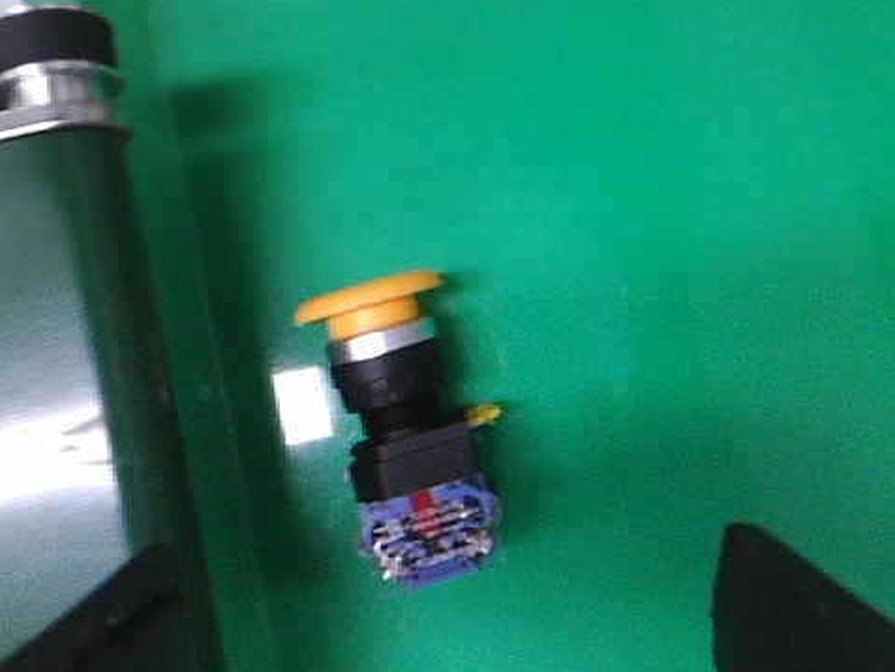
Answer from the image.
### How long is a straight line from the fingertips to the bright green tray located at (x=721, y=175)?
roughly 17.6 cm

